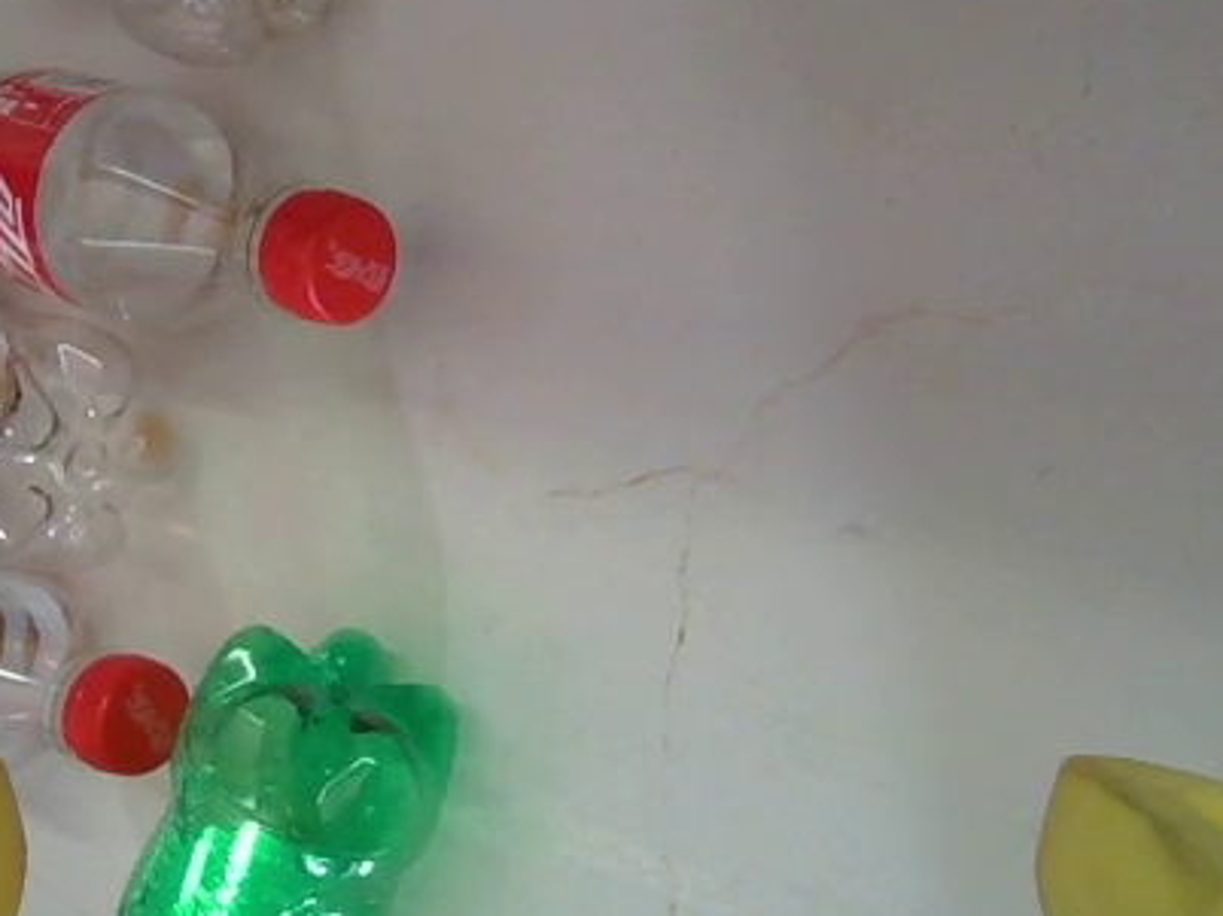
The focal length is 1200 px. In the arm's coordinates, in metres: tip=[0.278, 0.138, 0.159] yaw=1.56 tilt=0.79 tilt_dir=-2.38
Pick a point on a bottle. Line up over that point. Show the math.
Bottle: at (314, 765)
Where the gripper would land: (1004, 630)
Gap right in the image ~ -0.132 m
Gap up in the image ~ -0.034 m
Image right, in the arm's axes = (cos(yaw), sin(yaw)) = (cos(1.56), sin(1.56)) = (0.011, 1.000)
Image up, in the arm's axes = (-sin(yaw), cos(yaw)) = (-1.000, 0.011)
Move = gap right * image right + gap up * image up = -0.132 * (0.011, 1.000) + (-0.034) * (-1.000, 0.011) = (0.033, -0.132) m
Target = tip + move = (0.278, 0.138) + (0.033, -0.132) = (0.311, 0.006) m
Distance to move = sqrt(0.033**2 + (-0.132)**2) = 0.136 m
Lined up to begin with (within 0.02 m)? 0.136 >= 0.02, so no
